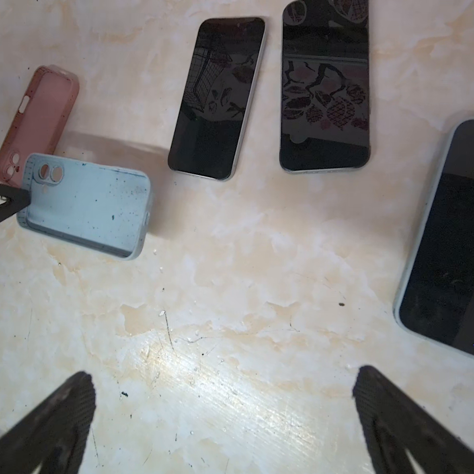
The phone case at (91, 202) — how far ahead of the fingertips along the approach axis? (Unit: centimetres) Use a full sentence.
Only counting the approach direction, the phone case at (91, 202) is forward of the fingertip plane by 18 cm.

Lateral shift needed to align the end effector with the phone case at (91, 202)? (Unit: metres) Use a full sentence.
Measured sideways from the fingers, the position of the phone case at (91, 202) is 0.12 m to the left.

